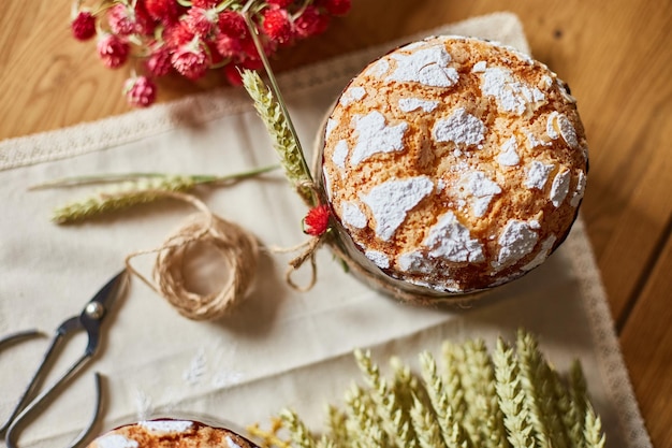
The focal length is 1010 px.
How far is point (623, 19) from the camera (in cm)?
66.7
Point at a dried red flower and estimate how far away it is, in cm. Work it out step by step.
Position in the image: (190, 60)
Endpoints: (186, 45), (195, 80)
Apparent size = sqrt((195 - 186)^2 + (80 - 45)^2) = 36 px
True size: about 2.1 cm
Depth = focal length * true size / apparent size = 1010 * 2.1 / 36 = 58.9 cm
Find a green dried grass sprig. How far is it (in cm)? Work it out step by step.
Position in the image: (130, 191)
Endpoints: (33, 189), (276, 168)
Apparent size = sqrt((276 - 33)^2 + (189 - 168)^2) = 244 px
True size: about 15.3 cm
Depth = focal length * true size / apparent size = 1010 * 15.3 / 244 = 63.3 cm
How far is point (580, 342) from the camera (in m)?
0.655
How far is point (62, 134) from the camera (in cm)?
64.1
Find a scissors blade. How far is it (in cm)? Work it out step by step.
Position in the image: (100, 309)
Endpoints: (86, 351), (123, 270)
Apparent size = sqrt((123 - 86)^2 + (351 - 270)^2) = 89 px
True size: about 5.6 cm
Depth = focal length * true size / apparent size = 1010 * 5.6 / 89 = 63.6 cm
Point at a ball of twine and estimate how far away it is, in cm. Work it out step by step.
Position in the image: (183, 249)
Endpoints: (163, 297), (240, 227)
Apparent size = sqrt((240 - 163)^2 + (297 - 227)^2) = 104 px
True size: about 6.4 cm
Depth = focal length * true size / apparent size = 1010 * 6.4 / 104 = 62.2 cm
